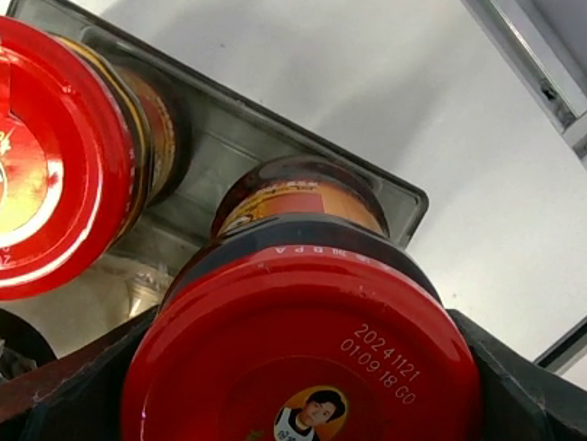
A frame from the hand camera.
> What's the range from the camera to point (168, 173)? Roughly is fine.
22 cm
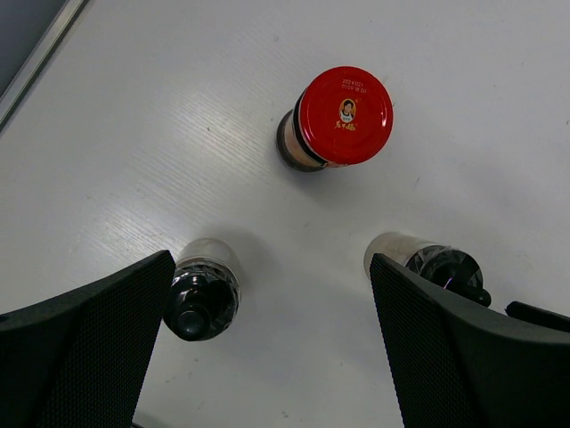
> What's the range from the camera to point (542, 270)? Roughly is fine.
42 cm
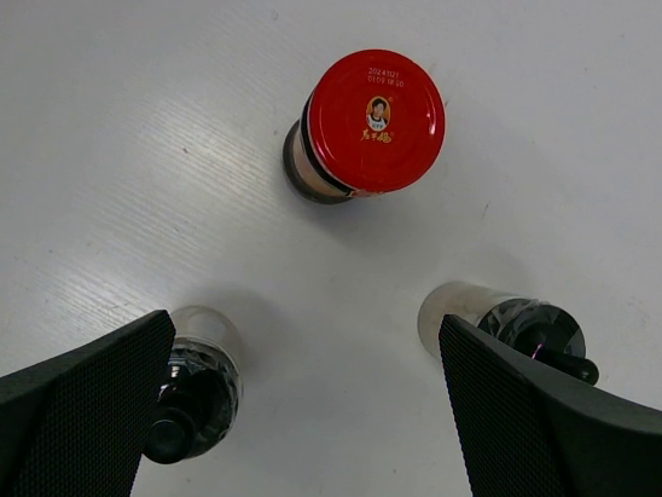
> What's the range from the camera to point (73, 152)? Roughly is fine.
31 cm
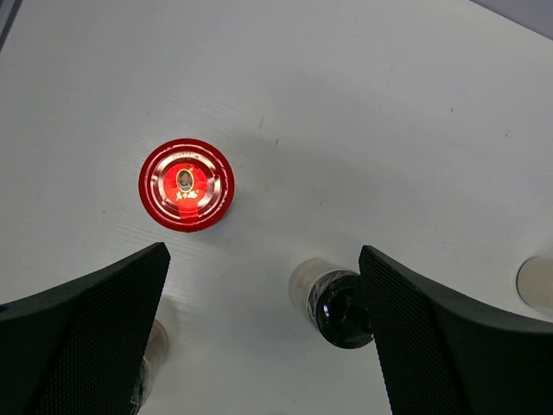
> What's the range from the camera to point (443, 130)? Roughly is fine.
41 cm
